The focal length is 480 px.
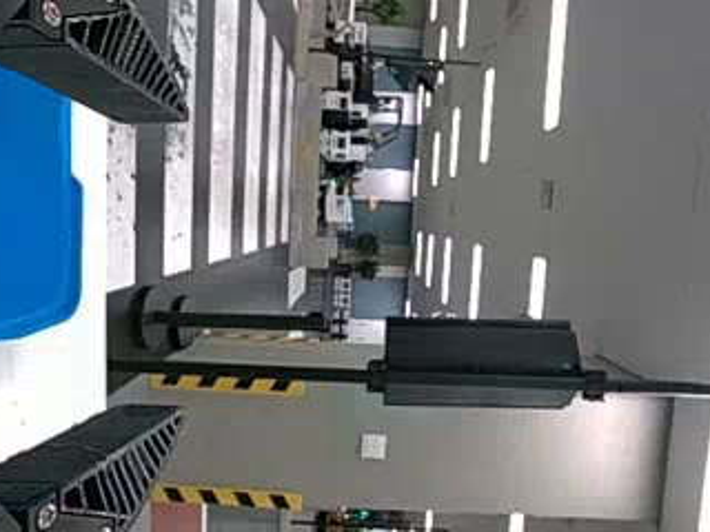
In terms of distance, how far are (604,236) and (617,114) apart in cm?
82.1

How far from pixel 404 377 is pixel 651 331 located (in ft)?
5.802

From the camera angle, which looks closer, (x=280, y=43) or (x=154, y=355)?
(x=154, y=355)

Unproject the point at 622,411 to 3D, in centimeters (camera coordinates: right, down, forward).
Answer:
(138.6, 75.5, 244.7)

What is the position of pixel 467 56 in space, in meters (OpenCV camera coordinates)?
(1.899, -3.559, 8.053)

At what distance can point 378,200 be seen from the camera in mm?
13035

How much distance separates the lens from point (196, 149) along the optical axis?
296.9cm

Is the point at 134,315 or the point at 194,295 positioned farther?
the point at 194,295

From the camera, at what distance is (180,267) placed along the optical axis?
283.5cm

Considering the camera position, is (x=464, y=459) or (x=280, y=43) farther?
(x=280, y=43)

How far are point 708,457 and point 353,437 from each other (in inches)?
65.17

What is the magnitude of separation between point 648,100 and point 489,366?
2144 mm

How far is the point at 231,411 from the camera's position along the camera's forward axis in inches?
97.33

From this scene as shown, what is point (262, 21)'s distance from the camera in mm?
4436

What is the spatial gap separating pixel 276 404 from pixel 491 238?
166.70 inches

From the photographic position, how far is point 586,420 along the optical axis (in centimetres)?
245.5

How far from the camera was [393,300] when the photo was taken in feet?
43.286

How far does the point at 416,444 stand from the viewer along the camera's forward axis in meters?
2.480

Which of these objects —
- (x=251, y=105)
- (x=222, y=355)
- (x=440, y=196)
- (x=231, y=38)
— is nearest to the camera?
(x=222, y=355)

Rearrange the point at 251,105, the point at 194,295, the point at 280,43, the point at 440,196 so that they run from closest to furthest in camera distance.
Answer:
the point at 194,295 → the point at 251,105 → the point at 280,43 → the point at 440,196

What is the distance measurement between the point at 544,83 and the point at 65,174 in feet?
16.105

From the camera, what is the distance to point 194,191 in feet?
9.788

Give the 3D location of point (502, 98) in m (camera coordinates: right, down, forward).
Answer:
(1.850, -2.104, 5.956)
